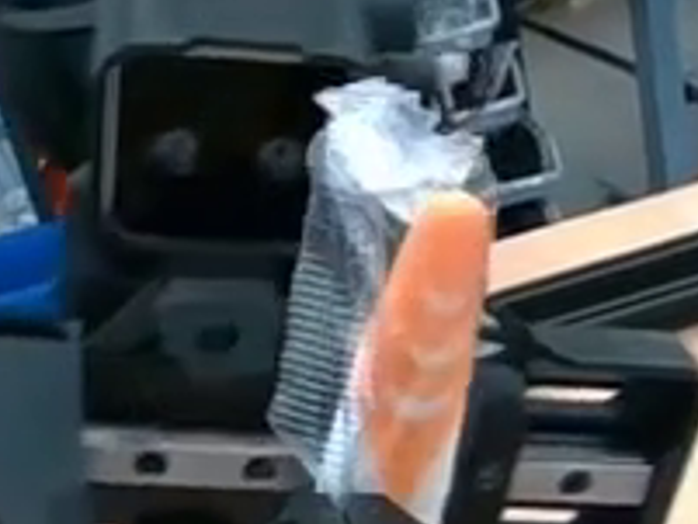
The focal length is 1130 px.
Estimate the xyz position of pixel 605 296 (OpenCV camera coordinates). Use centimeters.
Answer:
(14.6, 2.1, 67.1)

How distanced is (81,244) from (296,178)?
4.4 centimetres

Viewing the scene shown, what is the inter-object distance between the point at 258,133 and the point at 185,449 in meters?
0.057

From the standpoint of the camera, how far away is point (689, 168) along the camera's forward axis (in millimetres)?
2675

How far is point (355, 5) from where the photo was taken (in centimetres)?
20.0

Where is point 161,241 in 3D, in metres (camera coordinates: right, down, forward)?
(-0.035, -0.004, 0.206)

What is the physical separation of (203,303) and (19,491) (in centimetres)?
5.2

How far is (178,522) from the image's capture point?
0.209 m

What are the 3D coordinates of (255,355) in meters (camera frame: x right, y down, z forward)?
(-0.018, 0.017, 0.203)

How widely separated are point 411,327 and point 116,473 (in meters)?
0.104

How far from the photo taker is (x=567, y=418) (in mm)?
214

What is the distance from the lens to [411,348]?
112 mm

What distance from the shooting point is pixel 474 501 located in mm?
196

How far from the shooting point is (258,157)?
0.199m

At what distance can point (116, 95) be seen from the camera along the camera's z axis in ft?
0.613

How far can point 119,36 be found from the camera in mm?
184
